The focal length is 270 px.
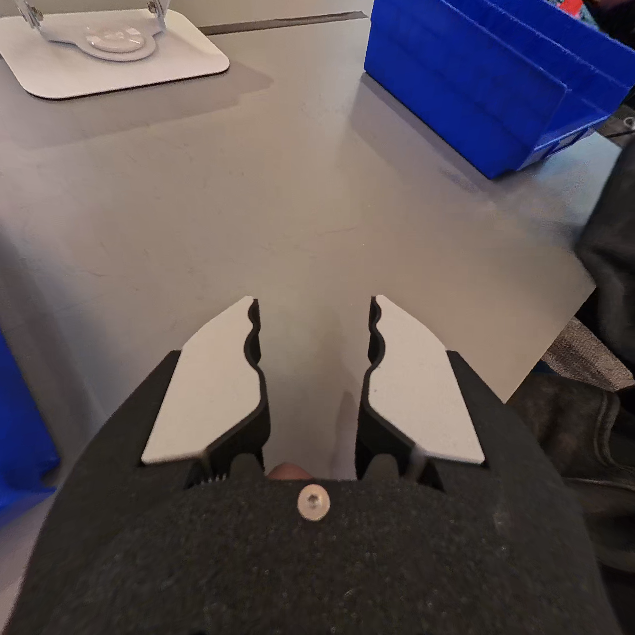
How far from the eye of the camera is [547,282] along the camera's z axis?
276 millimetres

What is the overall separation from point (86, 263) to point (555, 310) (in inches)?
16.34

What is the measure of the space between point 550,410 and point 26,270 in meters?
0.477

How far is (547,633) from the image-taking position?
3.6 cm

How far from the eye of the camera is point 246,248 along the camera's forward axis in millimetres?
233

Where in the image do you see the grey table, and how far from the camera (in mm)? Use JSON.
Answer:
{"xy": [240, 189], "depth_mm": 262}

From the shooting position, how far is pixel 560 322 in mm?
255

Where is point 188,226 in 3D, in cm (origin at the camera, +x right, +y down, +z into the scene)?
(-11.3, -7.9, 23.3)

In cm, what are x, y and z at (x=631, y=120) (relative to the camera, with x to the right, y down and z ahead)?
(251.5, -157.6, 213.2)

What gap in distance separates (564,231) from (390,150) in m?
0.230

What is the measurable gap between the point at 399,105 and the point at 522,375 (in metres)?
0.389

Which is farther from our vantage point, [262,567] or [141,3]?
[141,3]

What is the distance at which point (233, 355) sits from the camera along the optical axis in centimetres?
8.9

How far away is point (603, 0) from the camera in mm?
967

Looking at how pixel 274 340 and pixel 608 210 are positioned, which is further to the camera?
pixel 608 210

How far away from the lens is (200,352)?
0.295ft

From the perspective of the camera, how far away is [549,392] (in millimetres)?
285
